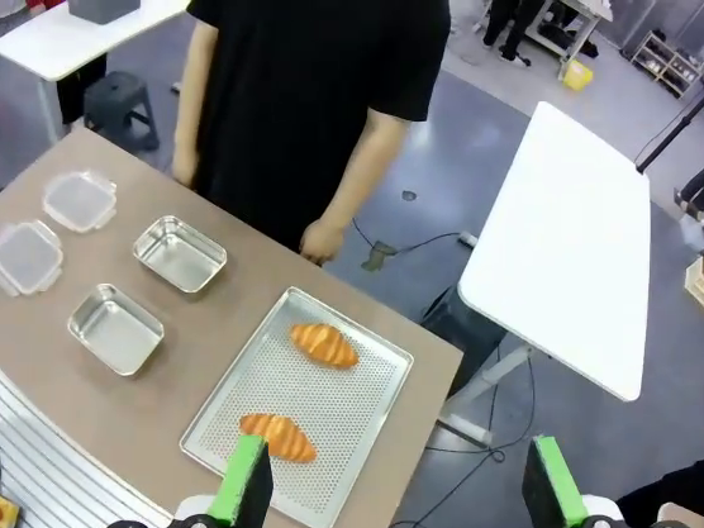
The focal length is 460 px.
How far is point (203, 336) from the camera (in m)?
0.842
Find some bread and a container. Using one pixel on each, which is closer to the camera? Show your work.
Bread: at (289, 443), depth ~ 76.1 cm
Container: at (80, 196), depth ~ 87.5 cm
Compare the depths: 76.1 < 87.5
Closer to the camera: bread
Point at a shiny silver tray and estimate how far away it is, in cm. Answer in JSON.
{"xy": [174, 250], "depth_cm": 90.3}
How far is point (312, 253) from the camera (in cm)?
104.1
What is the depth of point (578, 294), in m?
1.240
